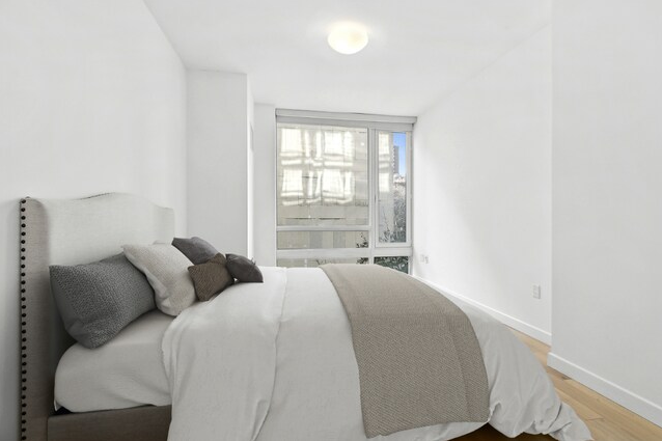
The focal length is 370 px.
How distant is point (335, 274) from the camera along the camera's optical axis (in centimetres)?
250

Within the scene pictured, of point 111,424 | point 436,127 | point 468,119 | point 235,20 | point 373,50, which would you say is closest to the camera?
point 111,424

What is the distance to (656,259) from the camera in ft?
6.26

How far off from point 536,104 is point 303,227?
11.0 ft

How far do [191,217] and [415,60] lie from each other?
9.19 ft

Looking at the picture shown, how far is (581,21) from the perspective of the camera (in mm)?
2361

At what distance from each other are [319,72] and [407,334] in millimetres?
3230

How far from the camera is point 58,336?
1.56 metres

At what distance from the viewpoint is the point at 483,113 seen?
13.1 ft

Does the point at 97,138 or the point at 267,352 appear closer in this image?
the point at 267,352

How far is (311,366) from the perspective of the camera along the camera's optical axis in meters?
1.47

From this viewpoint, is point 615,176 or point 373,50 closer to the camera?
point 615,176

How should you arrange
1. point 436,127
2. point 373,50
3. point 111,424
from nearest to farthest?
point 111,424 < point 373,50 < point 436,127

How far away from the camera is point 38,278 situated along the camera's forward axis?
147 centimetres

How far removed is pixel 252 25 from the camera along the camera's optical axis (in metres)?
3.03

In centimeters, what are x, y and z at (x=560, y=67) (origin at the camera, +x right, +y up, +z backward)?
(156, 104, -252)

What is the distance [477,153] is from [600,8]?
1930 millimetres

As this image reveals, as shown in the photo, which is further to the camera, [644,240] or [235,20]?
[235,20]

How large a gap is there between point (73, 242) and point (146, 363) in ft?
2.25

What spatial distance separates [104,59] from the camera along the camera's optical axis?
2082 mm

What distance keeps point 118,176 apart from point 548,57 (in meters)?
3.36

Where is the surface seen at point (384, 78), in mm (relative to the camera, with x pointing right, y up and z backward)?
(600, 1595, -4156)

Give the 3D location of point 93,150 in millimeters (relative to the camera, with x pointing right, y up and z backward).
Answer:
(-1270, 372, -1984)
